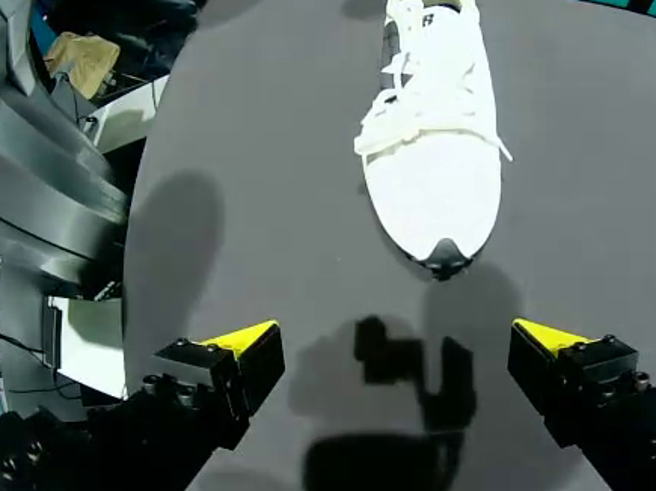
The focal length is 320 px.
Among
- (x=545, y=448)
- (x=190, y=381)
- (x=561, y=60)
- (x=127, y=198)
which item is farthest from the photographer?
(x=127, y=198)

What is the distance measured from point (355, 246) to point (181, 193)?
0.199 meters

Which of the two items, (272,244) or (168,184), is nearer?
(272,244)

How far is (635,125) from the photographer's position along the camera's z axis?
20.4cm

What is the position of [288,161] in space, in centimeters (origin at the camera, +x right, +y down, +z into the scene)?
(-3.8, -7.7, 29.2)

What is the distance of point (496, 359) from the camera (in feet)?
0.671

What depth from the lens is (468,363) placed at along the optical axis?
0.210 m

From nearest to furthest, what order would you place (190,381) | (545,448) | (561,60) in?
(190,381) < (545,448) < (561,60)

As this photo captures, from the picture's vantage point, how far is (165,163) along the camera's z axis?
33.8 cm

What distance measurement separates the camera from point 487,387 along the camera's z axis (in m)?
0.201

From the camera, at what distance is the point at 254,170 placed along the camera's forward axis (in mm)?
299

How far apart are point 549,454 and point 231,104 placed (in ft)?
1.531

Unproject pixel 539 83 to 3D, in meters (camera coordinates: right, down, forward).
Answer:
(0.213, -0.168, 0.247)

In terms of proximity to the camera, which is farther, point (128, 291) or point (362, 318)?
point (128, 291)

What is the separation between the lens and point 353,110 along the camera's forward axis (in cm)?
28.9

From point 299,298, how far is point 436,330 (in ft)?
0.360

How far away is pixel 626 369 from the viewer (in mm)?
53

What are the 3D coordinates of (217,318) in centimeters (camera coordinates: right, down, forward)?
(-10.0, 6.6, 27.1)

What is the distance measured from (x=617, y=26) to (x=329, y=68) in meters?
0.436

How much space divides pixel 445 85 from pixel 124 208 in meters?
0.704

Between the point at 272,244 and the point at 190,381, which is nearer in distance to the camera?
the point at 190,381

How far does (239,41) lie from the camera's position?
1.216ft
